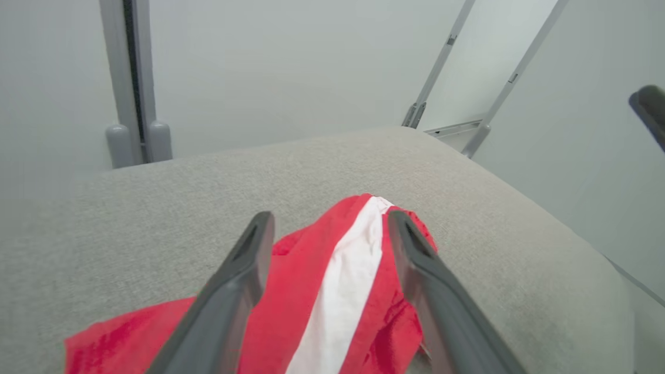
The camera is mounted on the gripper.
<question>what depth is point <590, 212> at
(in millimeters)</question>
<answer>741</answer>
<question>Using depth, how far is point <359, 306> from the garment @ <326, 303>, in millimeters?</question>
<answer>19</answer>
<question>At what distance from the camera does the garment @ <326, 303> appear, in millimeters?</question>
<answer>158</answer>
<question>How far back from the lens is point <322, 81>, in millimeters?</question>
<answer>785</answer>
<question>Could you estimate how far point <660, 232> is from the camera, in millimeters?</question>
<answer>636</answer>
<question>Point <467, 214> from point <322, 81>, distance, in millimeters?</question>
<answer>555</answer>
